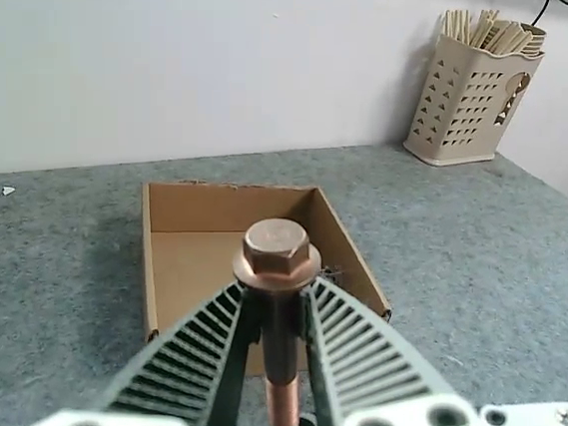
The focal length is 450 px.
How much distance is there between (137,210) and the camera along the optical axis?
1.344ft

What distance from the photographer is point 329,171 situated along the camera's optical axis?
0.54m

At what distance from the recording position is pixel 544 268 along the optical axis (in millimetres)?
458

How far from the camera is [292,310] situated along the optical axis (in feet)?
0.38

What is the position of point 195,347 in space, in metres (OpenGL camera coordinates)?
(-0.019, -0.029, -0.097)

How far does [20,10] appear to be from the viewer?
13.92 inches

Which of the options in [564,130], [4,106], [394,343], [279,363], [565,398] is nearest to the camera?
[394,343]

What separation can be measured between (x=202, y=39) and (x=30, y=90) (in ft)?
0.52

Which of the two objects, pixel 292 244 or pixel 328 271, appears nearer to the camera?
pixel 292 244

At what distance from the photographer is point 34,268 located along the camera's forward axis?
330mm

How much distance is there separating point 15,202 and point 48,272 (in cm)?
9.7

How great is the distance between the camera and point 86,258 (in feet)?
1.14

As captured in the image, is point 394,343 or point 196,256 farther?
point 196,256

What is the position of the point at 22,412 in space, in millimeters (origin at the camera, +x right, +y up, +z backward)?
(-140, -107, -244)

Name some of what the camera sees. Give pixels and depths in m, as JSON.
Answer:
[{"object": "beige perforated holder", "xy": [473, 103], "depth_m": 0.583}, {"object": "bolt", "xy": [277, 253], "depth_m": 0.108}]

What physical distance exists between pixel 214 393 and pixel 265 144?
47.2cm

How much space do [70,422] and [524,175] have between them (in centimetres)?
70.2

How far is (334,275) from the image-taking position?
360 mm
